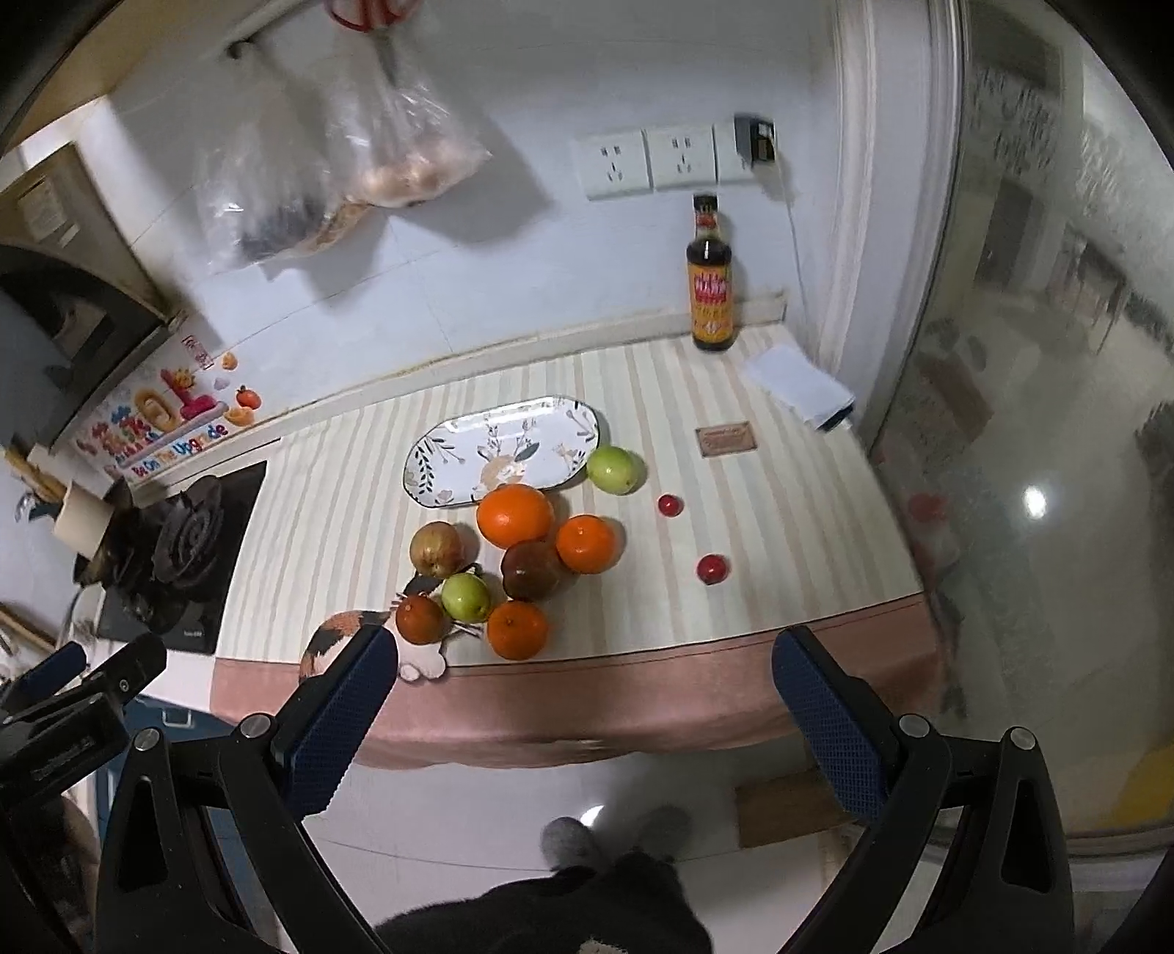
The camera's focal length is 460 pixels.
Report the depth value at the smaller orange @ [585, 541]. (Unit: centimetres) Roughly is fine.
It's 47 cm away.
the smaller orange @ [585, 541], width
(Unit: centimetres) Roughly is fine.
Approximately 7 cm.
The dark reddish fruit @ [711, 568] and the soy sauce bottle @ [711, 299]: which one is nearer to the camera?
The closer one is the dark reddish fruit.
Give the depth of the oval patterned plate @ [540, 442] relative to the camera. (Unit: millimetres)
Depth: 606 mm.
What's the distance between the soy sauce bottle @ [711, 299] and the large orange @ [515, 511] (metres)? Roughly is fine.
Estimated: 0.39 m.
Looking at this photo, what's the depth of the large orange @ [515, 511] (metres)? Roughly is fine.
Roughly 0.49 m from the viewpoint.
